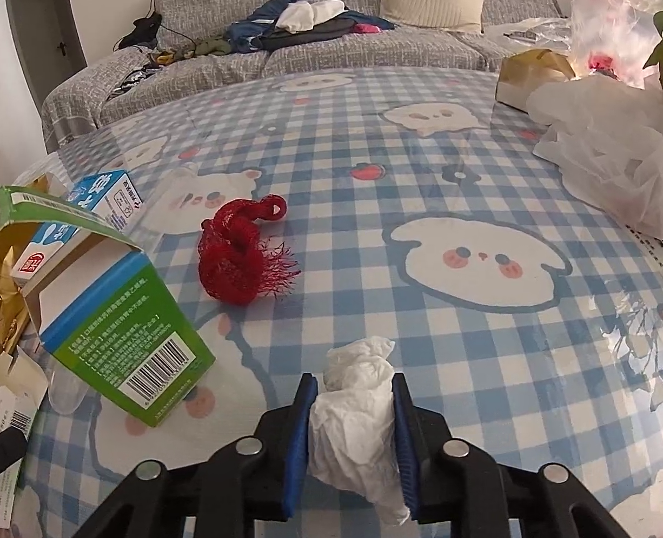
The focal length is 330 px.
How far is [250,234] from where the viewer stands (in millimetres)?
166

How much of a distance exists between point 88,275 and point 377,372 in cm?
10.3

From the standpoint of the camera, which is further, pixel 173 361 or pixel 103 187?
pixel 103 187

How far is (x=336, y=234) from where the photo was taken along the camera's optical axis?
19.8 centimetres

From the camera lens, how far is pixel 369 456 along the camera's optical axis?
0.086 metres

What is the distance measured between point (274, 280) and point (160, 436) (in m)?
0.094

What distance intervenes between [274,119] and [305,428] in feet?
1.065

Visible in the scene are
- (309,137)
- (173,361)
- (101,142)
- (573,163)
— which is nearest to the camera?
(173,361)

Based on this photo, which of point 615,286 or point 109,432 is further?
point 615,286

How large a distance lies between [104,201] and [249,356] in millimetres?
164

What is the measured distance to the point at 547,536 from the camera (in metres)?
0.040

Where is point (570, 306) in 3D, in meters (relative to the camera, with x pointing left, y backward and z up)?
(-0.129, -0.147, -0.017)

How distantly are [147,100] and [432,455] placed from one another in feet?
3.945

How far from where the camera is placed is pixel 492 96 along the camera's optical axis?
1.169 feet

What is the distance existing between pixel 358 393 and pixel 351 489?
0.104ft

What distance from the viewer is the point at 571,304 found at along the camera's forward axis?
14.8 centimetres

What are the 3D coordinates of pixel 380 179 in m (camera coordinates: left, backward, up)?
(-0.034, -0.233, 0.065)

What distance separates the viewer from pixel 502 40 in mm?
300

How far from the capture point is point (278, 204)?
0.199m

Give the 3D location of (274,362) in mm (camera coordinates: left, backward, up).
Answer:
(26, -146, -42)

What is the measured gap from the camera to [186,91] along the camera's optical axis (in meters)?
0.880

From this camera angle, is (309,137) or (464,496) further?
(309,137)

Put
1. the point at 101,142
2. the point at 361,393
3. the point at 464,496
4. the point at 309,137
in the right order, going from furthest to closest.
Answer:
the point at 101,142, the point at 309,137, the point at 361,393, the point at 464,496
